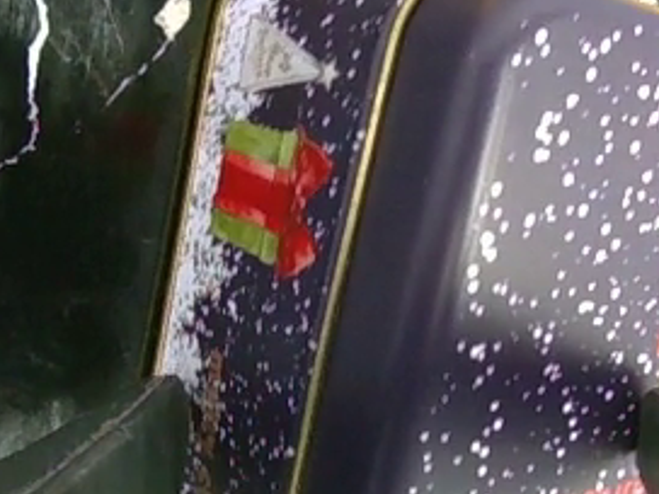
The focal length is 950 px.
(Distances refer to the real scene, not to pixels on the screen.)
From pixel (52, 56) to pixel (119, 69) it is 1.0 cm.
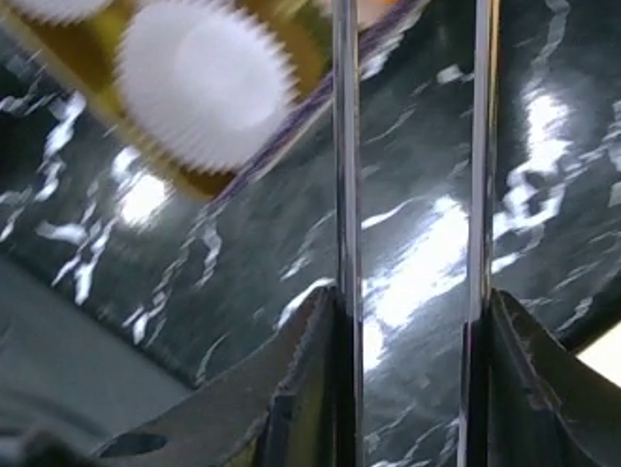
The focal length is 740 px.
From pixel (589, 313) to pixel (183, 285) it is 19.4 cm.
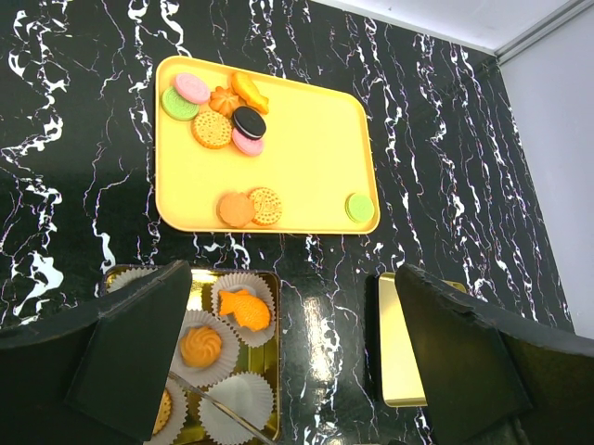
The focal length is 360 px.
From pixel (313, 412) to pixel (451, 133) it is 53.8 cm.
